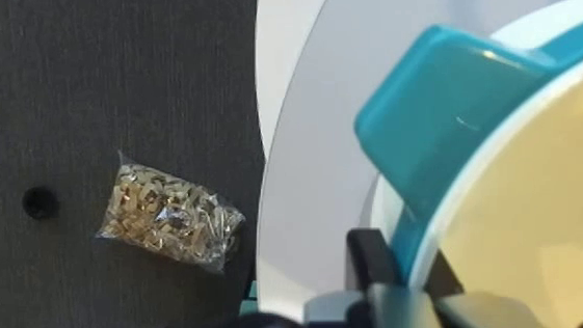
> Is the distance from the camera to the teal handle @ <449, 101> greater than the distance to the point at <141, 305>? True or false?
false
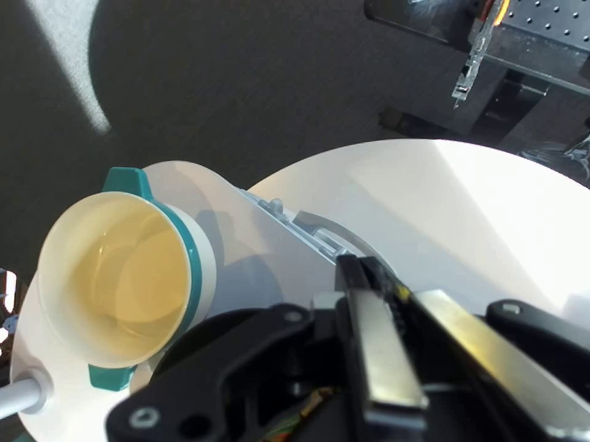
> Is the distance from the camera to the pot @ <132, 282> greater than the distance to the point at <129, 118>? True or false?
false
